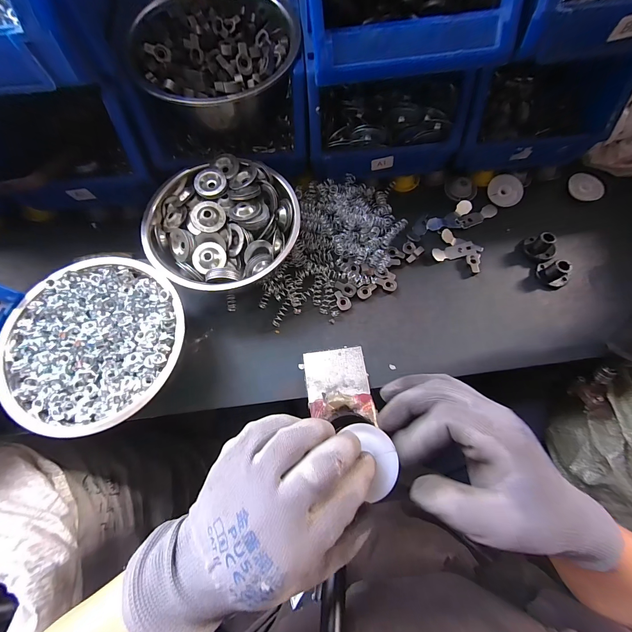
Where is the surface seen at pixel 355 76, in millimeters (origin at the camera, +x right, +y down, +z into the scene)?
(41, -246, 299)

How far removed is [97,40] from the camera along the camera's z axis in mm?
295

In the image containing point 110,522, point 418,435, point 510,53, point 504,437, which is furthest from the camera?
point 110,522

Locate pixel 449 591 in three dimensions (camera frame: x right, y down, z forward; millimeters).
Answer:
(124, 256, 268)

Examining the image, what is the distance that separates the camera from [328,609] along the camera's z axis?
0.24 m

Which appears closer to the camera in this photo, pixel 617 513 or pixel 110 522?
pixel 617 513

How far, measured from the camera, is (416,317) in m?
0.39

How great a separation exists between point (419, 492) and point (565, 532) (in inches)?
3.71

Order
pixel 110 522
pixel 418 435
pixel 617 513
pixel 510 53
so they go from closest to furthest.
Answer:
pixel 418 435 < pixel 510 53 < pixel 617 513 < pixel 110 522

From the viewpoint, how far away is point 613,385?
0.41 metres

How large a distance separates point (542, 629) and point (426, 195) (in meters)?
0.49

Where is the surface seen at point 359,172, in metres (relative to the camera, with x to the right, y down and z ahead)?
(0.063, -0.204, 0.413)

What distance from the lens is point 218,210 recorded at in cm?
35.2

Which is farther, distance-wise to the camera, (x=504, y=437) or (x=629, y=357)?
(x=629, y=357)

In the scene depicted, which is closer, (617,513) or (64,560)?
(64,560)

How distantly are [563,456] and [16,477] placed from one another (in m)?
0.76

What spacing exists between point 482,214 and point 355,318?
10.07 inches

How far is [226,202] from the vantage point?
14.29 inches

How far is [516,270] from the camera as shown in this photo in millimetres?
404

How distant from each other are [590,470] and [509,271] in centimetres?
30.4

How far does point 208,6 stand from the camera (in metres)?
0.38

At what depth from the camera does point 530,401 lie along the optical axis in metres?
0.49

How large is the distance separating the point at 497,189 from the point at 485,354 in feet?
0.85
